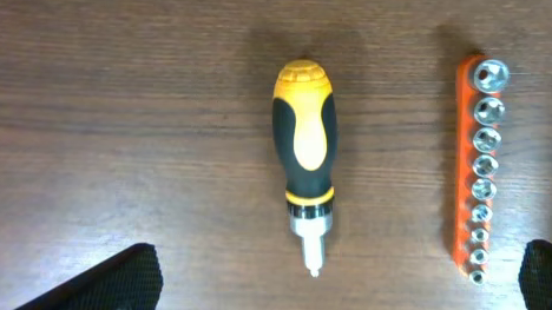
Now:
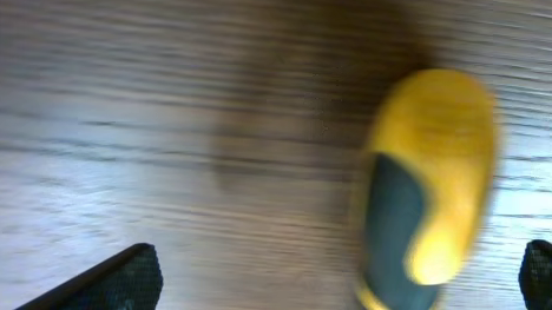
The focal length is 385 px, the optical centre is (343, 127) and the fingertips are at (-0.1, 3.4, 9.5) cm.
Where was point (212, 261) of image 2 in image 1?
[205, 199]
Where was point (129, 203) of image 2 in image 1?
[152, 161]
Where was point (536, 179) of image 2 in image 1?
[382, 126]
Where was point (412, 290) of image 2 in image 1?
[307, 177]
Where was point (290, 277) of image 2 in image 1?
[252, 207]
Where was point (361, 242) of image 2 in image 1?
[277, 153]
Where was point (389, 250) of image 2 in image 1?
[288, 150]
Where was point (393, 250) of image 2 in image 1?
[290, 151]
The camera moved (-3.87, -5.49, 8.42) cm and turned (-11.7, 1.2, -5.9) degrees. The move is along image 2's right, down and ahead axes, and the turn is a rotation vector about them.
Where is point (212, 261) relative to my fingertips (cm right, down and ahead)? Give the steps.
In image 1: (205, 199)
Lens distortion: small
With the camera's turn undone = (205, 199) rotated by (11.7, -1.2, 5.9) degrees = (195, 105)
Shift in y = 105 - 261 = -156 px
Pixels from centre = 105 - 127 = -22 px
Depth = (focal length · move down - pixels from centre · move ahead) / shift = (385 · (-5.49) - (-22) · 8.42) / (-156) = (-2113.65 - (-185.24)) / (-156) = -1928.41 / (-156) = 12.4 cm
Right of the camera = (x - centre x) · depth / focal length = (212 - 343) · 12.4 / 385 = -4.2 cm
Down from the camera = (y - centre y) · depth / focal length = (261 - 127) · 12.4 / 385 = 4.3 cm
Offset = (right, down, depth) - fingertips = (-4.2, 4.3, 12.4) - (-0.1, 3.4, 9.5) = (-4.1, 0.9, 2.9) cm
Would closing now pinch that exact spot? no
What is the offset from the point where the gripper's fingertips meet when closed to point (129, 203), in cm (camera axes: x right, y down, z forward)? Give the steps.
In image 1: (152, 161)
Lens distortion: small
With the camera's turn undone = (152, 161) rotated by (11.7, -1.2, 5.9) degrees = (142, 61)
Shift in y = 61 - 203 = -142 px
Pixels from centre = 61 - 127 = -66 px
Depth = (focal length · move down - pixels from centre · move ahead) / shift = (385 · (-5.49) - (-66) · 8.42) / (-142) = (-2113.65 - (-555.72)) / (-142) = -1557.93 / (-142) = 11.0 cm
Right of the camera = (x - centre x) · depth / focal length = (129 - 343) · 11.0 / 385 = -6.1 cm
Down from the camera = (y - centre y) · depth / focal length = (203 - 127) · 11.0 / 385 = 2.2 cm
Offset = (right, down, depth) - fingertips = (-6.1, 2.2, 11.0) - (-0.1, 3.4, 9.5) = (-6.0, -1.2, 1.5) cm
Would closing now pinch that exact spot? no
